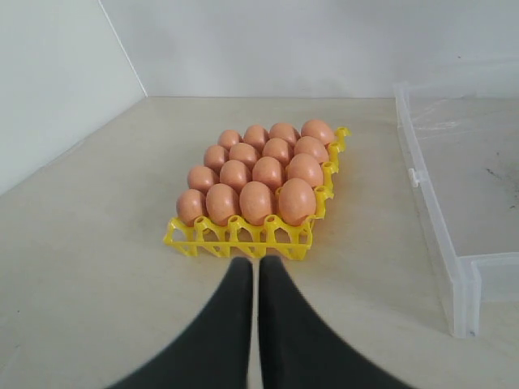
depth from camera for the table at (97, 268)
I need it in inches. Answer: 21.9 inches.
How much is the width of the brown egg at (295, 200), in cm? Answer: 4.3 centimetres.
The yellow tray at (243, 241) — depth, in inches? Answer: 18.2 inches.
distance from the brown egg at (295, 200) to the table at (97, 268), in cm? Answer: 30.1 centimetres.
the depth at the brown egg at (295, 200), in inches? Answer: 17.7 inches.
